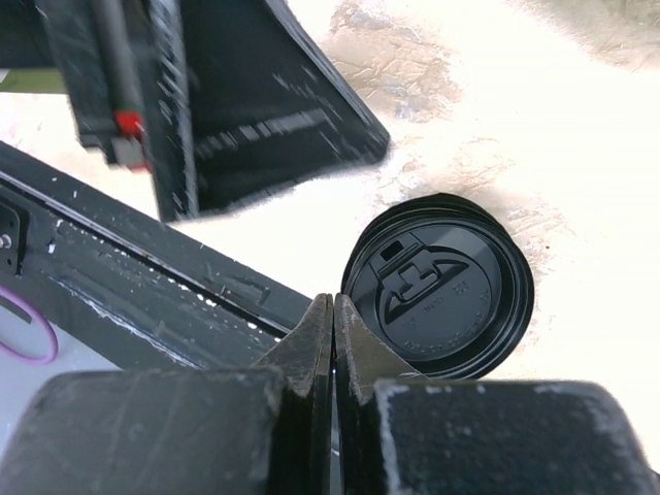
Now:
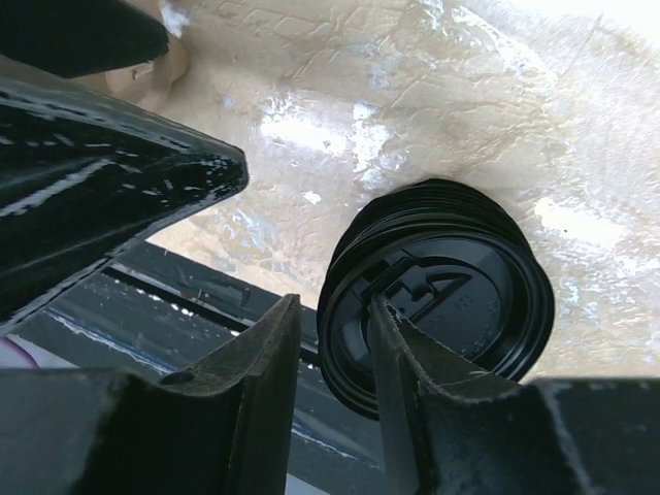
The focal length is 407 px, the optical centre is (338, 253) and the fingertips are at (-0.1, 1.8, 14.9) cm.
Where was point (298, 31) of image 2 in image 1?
[346, 72]
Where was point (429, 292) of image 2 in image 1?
[434, 273]
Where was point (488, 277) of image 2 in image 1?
[481, 269]
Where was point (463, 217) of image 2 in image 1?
[466, 212]
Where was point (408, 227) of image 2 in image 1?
[421, 213]
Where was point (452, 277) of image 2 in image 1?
[453, 263]
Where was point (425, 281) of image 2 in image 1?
[431, 263]
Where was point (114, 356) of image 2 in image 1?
[136, 341]
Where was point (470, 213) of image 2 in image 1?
[472, 213]
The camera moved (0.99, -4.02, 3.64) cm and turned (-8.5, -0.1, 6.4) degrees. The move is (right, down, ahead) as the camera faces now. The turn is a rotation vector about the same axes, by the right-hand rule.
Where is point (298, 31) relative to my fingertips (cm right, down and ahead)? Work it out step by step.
Same point in image 1: (346, 72)
Lens distortion: small
Without the rotation = (346, 72) rotated by (8.5, 0.1, -6.4) degrees = (322, -6)
Parallax in y = -6 - 31 = -37 px
Pixels from centre = -6 - 253 = -259 px
Depth = (focal length * move down - pixels from centre * move ahead) / parallax = (407 * (-4.02) - (-259) * 3.64) / (-37) = (-1636.14 - (-942.76)) / (-37) = -693.38 / (-37) = 18.7 cm
Right of the camera ≈ -1.8 cm
Down from the camera ≈ -10.3 cm
Offset = (right, down, depth) - fingertips = (-1.8, -10.3, 18.7) - (-0.1, 1.8, 14.9) = (-1.7, -12.1, 3.8) cm
Between the fingers? no
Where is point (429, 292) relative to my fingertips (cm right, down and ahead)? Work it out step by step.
Same point in image 1: (434, 273)
Lens distortion: small
Without the rotation = (434, 273) rotated by (8.5, 0.1, -6.4) degrees = (434, 202)
Parallax in y = 202 - 292 = -90 px
Pixels from centre = 202 - 253 = -51 px
Depth = (focal length * move down - pixels from centre * move ahead) / parallax = (407 * (-4.02) - (-51) * 3.64) / (-90) = (-1636.14 - (-185.64)) / (-90) = -1450.5 / (-90) = 16.1 cm
Right of the camera = (x - centre x) * depth / focal length = (429 - 338) * 16.1 / 407 = 3.6 cm
Down from the camera = (y - centre y) * depth / focal length = (292 - 253) * 16.1 / 407 = 1.5 cm
Offset = (right, down, depth) - fingertips = (3.6, 1.5, 16.1) - (-0.1, 1.8, 14.9) = (3.7, -0.3, 1.2) cm
Between the fingers? maybe
